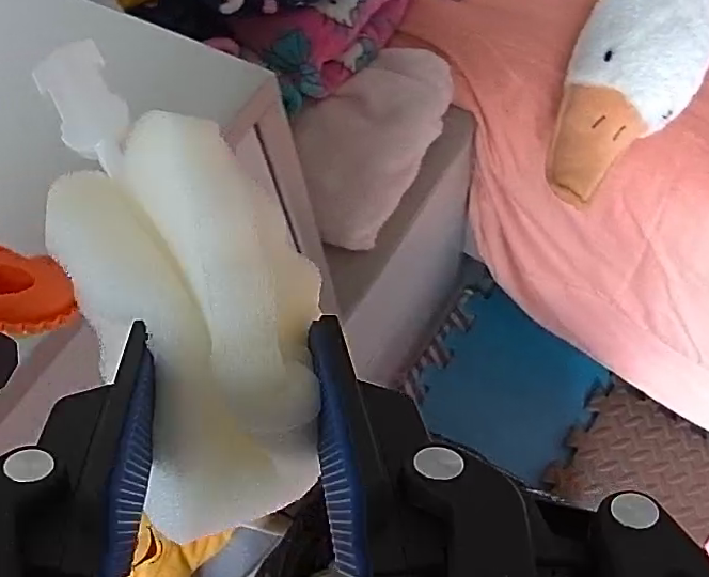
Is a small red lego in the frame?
no

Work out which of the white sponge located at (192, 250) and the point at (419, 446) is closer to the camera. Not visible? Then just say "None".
the point at (419, 446)

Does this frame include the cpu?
no

